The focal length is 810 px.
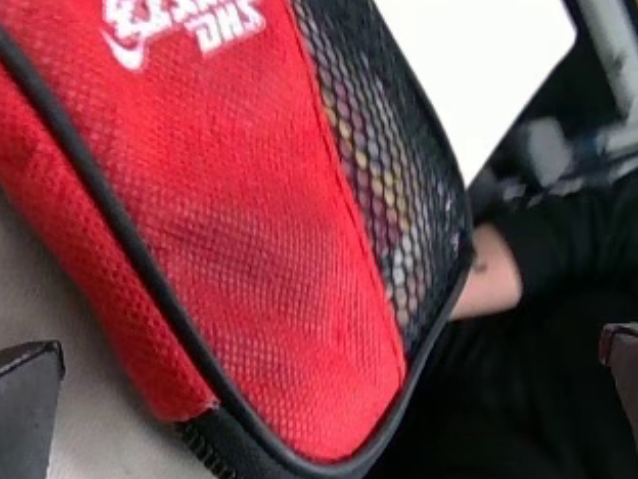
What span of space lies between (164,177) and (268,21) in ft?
0.17

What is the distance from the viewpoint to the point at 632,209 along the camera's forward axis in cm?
89.8

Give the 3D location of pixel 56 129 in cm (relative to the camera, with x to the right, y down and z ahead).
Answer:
(-3.3, -1.4, 9.9)

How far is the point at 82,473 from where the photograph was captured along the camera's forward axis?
10.9 centimetres

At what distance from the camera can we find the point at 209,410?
0.11 meters

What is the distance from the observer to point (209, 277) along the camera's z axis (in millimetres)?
116

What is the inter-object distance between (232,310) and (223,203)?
0.02 m

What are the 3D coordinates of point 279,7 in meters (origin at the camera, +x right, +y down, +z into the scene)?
(-0.008, -0.045, 0.157)

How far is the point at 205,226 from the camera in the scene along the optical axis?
11.8 cm

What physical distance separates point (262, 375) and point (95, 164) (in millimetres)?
41

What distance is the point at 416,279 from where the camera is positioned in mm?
178

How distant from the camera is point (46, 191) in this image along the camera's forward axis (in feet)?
0.33

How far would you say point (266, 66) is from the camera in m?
0.15

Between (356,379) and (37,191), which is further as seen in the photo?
(356,379)

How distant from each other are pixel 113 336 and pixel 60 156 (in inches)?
1.01

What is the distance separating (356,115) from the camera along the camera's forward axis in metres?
0.17

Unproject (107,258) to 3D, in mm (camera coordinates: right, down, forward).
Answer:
(-28, 3, 104)

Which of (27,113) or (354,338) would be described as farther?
(354,338)

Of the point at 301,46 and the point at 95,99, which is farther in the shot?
the point at 301,46

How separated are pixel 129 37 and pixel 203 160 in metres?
0.02

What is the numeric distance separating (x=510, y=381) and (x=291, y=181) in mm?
759
